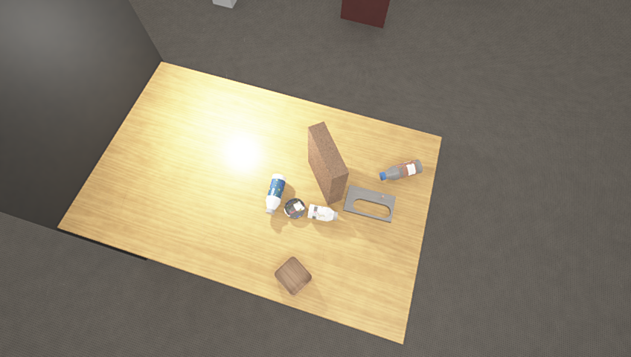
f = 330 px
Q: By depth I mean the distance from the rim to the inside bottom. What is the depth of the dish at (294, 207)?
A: ~14 millimetres.
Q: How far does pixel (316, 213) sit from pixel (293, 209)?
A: ~92 millimetres.
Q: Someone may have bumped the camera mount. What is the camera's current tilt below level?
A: ~67 degrees.
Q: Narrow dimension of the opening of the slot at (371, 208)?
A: ~48 millimetres.
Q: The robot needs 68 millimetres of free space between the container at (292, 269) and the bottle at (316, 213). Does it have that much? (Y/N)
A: Y.
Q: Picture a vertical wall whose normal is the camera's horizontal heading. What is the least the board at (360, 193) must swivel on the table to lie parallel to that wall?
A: ~15 degrees.
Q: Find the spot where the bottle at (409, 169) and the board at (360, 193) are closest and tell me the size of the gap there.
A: ~42 millimetres.
